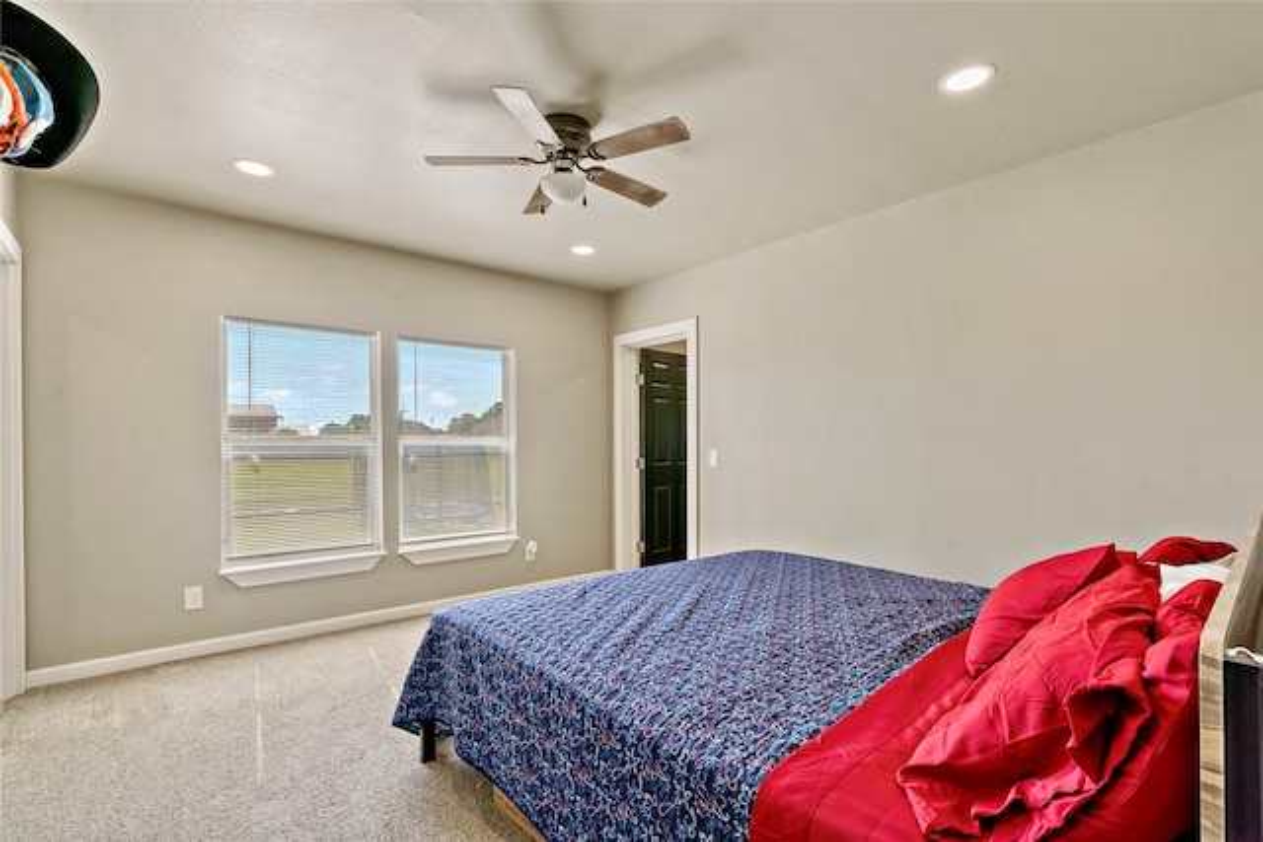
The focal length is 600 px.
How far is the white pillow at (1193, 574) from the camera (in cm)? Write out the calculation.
Edge pixels: (1160, 582), (1230, 571)
Actual span: about 17.7 cm
Span in pixels = sqrt((1230 - 1160)^2 + (582 - 571)^2) = 71 px
Distance from the camera = focal length * actual span / span in pixels = 600 * 17.7 / 71 = 149.6 cm
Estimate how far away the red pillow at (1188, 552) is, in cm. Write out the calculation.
Edge pixels: (1144, 550), (1237, 550)
Actual span: about 29.4 cm
Span in pixels = 1237 - 1144 = 93 px
Distance from the camera = focal length * actual span / span in pixels = 600 * 29.4 / 93 = 189.7 cm
